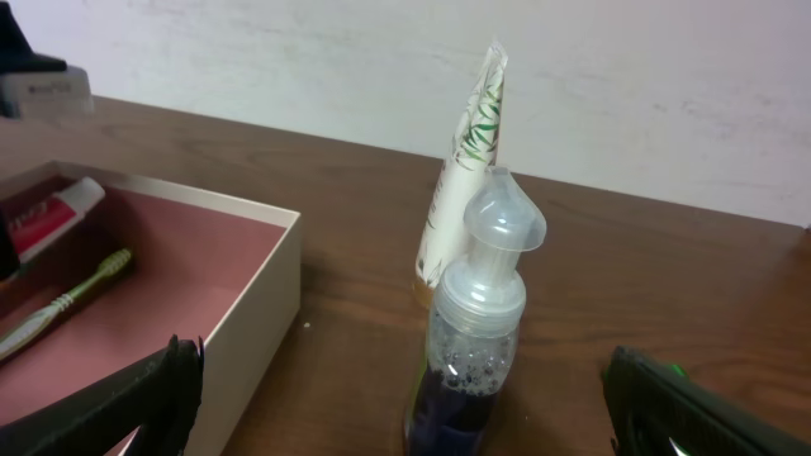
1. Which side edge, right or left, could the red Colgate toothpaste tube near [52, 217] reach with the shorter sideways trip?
left
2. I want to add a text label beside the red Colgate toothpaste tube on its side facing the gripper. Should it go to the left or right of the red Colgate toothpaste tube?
right
